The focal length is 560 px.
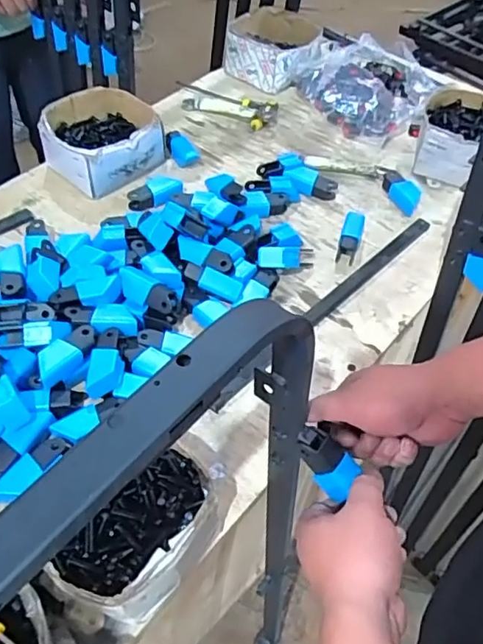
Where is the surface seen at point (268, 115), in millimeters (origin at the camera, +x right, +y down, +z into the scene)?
(47, -363, 992)

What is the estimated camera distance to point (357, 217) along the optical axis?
0.813m

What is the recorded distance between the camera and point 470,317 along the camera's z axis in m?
0.733

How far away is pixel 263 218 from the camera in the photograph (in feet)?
2.784

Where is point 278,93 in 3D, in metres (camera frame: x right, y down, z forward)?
(0.070, -0.433, 1.069)

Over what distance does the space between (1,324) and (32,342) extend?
0.039m

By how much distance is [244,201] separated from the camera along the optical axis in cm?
82.4

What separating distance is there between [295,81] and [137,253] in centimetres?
56.9

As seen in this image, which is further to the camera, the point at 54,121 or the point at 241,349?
the point at 54,121

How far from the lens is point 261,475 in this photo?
1.951 ft

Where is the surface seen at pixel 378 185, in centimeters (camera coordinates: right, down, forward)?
(22.0, -22.1, 90.9)

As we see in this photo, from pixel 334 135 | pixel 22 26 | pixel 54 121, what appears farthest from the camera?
pixel 22 26

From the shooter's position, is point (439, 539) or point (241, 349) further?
point (439, 539)

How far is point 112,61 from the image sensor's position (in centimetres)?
97.5

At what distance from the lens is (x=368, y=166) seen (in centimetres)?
91.4

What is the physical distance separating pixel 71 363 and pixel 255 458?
23.3 centimetres

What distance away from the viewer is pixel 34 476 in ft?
1.845

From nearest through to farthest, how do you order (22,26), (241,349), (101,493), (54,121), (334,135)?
(101,493) → (241,349) → (54,121) → (334,135) → (22,26)

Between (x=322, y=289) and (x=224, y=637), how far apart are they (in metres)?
0.845

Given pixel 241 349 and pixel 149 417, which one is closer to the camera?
pixel 149 417

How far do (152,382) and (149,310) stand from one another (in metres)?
0.399

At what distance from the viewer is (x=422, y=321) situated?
30.72 inches

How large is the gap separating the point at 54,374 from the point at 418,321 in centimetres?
48.8
